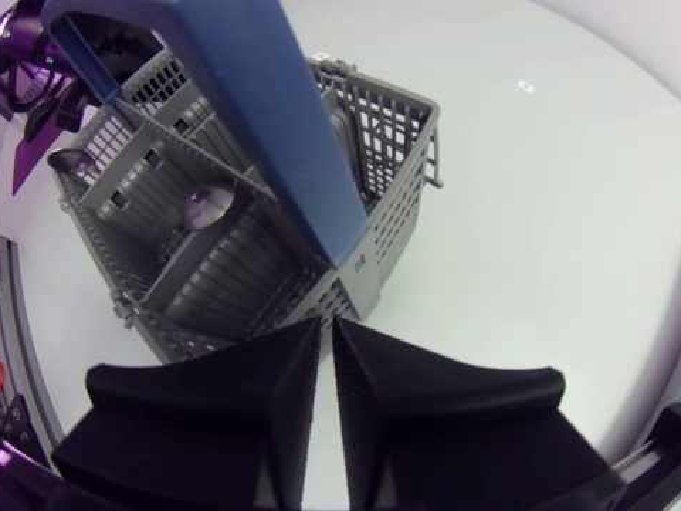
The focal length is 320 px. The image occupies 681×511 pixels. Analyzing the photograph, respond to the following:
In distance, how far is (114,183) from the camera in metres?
0.18

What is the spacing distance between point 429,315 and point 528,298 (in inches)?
2.94

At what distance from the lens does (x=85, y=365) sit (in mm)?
231

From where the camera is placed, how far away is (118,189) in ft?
0.59

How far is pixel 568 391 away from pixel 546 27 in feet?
1.52

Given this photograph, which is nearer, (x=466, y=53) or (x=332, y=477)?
(x=332, y=477)

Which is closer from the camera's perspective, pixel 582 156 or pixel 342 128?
pixel 342 128

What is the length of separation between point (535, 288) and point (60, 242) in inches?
19.92

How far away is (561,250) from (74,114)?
38.5 cm

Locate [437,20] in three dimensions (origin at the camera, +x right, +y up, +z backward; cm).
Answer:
(13.2, 30.6, -32.8)

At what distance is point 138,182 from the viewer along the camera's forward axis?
19.0 cm

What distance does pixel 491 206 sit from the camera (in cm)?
22.9

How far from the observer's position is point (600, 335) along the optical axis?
0.18 metres

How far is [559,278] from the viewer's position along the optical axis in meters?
0.20

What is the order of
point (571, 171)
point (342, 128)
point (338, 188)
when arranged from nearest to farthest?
point (338, 188), point (342, 128), point (571, 171)

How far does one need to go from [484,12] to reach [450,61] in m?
0.16

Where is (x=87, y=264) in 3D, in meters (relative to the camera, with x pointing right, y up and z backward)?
(-0.275, -0.014, -0.272)

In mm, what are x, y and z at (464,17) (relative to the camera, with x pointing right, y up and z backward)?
(173, 320, -327)

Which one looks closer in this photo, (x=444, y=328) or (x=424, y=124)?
(x=424, y=124)

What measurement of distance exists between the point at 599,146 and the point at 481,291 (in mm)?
209

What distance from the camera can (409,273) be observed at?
22.1 centimetres

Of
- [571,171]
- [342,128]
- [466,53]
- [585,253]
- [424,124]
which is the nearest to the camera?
[424,124]

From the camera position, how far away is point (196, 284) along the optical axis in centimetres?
14.7
